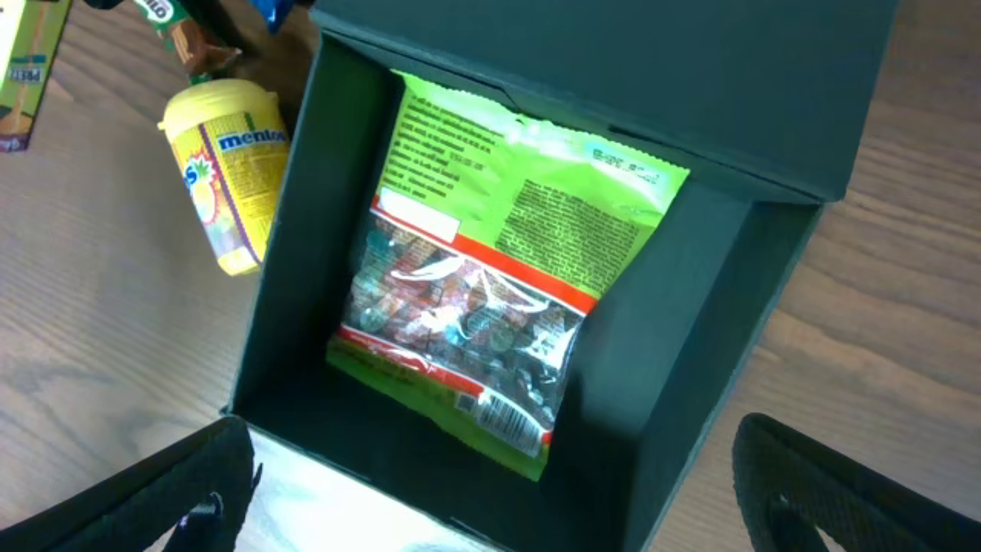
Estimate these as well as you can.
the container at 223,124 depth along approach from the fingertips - 17.3 cm
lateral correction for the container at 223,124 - left
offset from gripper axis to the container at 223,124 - left by 12.8 cm, up by 3.7 cm
